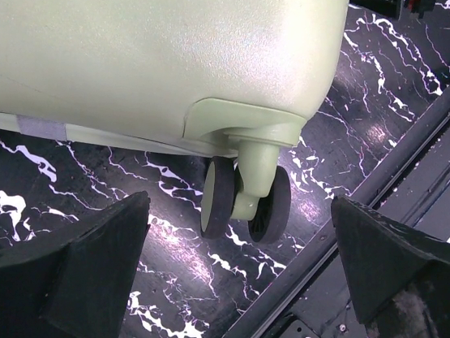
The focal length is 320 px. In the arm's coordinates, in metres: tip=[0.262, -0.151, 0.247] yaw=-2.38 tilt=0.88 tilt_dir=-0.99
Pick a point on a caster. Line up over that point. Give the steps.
Caster: at (246, 201)
Spot straight below the gripper: (224, 190)
Gap right in the image ≈ 0.015 m
Gap up in the image ≈ -0.006 m
Image right, in the arm's axes = (cos(yaw), sin(yaw)) = (cos(-2.38), sin(-2.38)) = (-0.724, -0.690)
Image up, in the arm's axes = (-sin(yaw), cos(yaw)) = (0.690, -0.724)
Move = gap right × image right + gap up × image up = 0.015 × (-0.724, -0.690) + (-0.006) × (0.690, -0.724) = (-0.015, -0.006) m
Goal = tip + move = (0.262, -0.151) + (-0.015, -0.006) = (0.247, -0.157) m
Length of the move = √((-0.015)² + (-0.006)²) = 0.016 m
Lined up before the move (within 0.02 m)? 0.016 < 0.02, so yes
